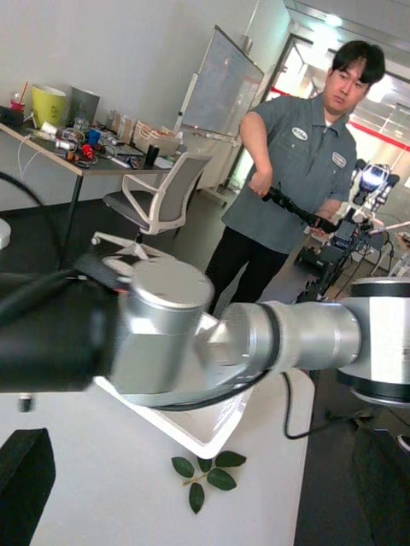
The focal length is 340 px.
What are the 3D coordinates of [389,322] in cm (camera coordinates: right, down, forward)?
(18.7, 5.0, 33.5)

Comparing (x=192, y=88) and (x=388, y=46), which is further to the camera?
(x=388, y=46)

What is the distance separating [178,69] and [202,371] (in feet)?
11.889

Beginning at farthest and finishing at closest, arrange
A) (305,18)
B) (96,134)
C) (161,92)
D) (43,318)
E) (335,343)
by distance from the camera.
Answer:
(305,18)
(161,92)
(96,134)
(335,343)
(43,318)

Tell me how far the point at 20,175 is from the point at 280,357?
2.609 metres

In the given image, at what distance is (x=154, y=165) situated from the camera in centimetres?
255.9

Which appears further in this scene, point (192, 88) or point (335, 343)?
point (192, 88)

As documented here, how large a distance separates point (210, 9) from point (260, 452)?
12.653 ft

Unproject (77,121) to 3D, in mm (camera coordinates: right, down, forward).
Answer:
(-895, -1082, 2365)

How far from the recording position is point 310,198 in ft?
4.910

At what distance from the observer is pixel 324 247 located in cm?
106.0

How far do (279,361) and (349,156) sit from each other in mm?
1455

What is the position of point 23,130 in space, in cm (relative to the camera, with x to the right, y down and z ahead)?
(-107.5, -85.9, 198.6)

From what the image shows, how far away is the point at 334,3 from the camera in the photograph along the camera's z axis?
162.33 inches

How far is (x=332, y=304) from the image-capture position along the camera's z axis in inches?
14.37

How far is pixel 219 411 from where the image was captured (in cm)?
71.3

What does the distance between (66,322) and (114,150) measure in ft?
7.934

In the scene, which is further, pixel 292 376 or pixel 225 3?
pixel 225 3

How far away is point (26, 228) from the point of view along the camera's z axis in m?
2.437

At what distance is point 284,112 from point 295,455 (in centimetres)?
127.0

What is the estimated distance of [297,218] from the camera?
157.2 cm

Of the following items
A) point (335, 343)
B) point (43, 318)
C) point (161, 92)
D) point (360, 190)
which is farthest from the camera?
point (360, 190)

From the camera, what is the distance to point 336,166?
57.59 inches
